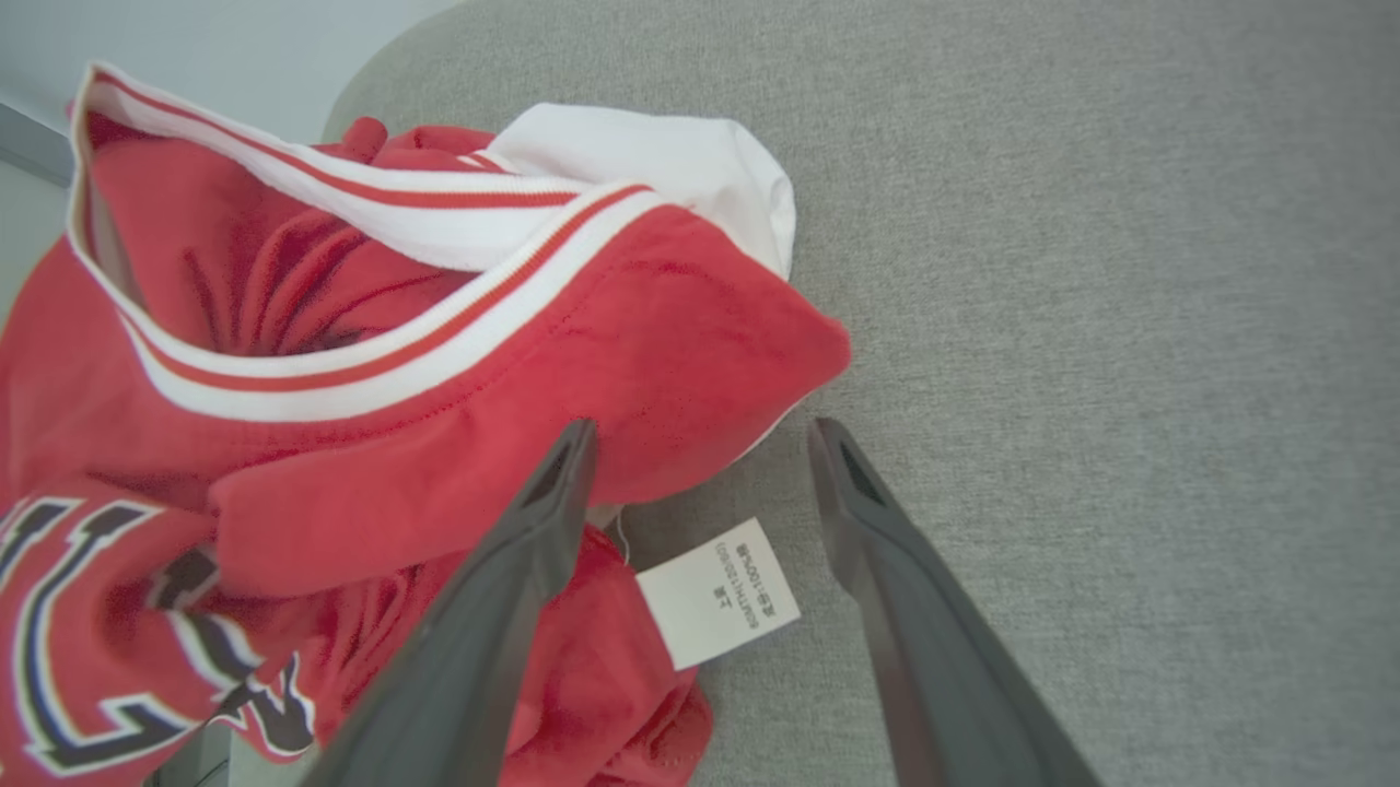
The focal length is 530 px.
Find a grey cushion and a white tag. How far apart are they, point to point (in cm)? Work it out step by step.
Grey cushion: pixel (1096, 173), depth ≈ 14.5 cm
White tag: pixel (716, 591), depth ≈ 12.1 cm
Offset across the image ≈ 15.0 cm
Depth offset = 14.5 - 12.1 = 2.4 cm
Straight-line distance = √(offset across the image² + depth offset²) = √(15.0² + 2.4²) = 15.2 cm
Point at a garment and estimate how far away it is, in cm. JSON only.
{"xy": [323, 326], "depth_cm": 12.6}
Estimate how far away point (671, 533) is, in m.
0.150
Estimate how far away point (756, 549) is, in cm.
12.3
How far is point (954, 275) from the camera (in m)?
0.147
